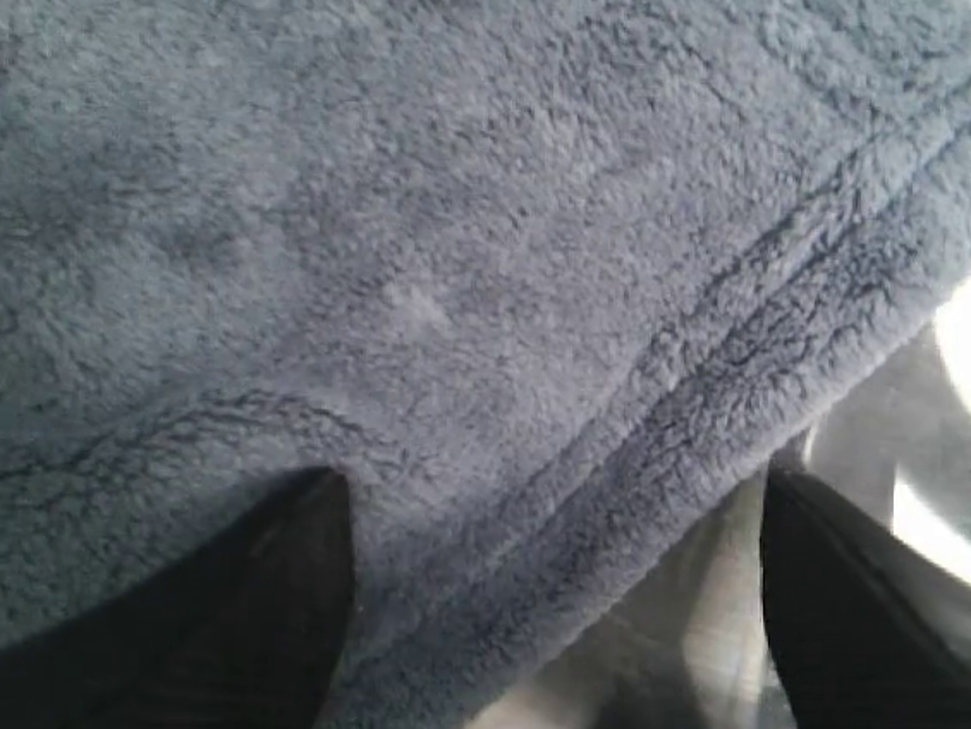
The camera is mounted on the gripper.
**to point at the fluffy towel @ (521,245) how must the gripper move in left right and up down**
The move is 0.5 centimeters left and 4.5 centimeters up.

**Quick check: fingertips to the fluffy towel, along the approach axis, how far?**
1.2 centimeters from the fingertips.

